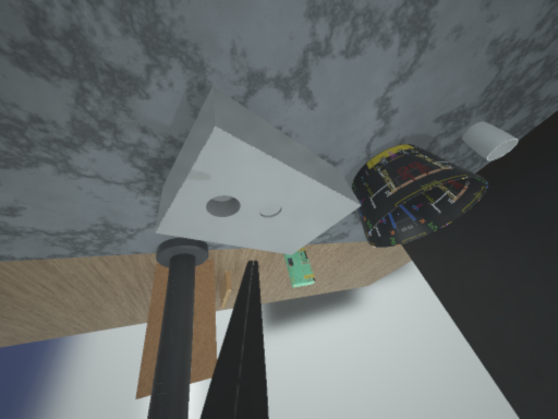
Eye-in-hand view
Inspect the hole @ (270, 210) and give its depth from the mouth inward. approx. 3mm
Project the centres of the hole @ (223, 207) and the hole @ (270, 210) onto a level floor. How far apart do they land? approx. 54mm
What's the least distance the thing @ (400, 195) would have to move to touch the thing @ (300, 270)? approx. 142mm
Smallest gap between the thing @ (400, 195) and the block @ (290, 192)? approx. 19mm
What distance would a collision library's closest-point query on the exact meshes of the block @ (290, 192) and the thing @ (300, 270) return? approx. 85mm
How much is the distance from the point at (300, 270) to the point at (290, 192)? approx. 253mm
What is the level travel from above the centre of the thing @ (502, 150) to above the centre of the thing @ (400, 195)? approx. 139mm
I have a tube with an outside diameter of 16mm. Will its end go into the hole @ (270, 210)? yes
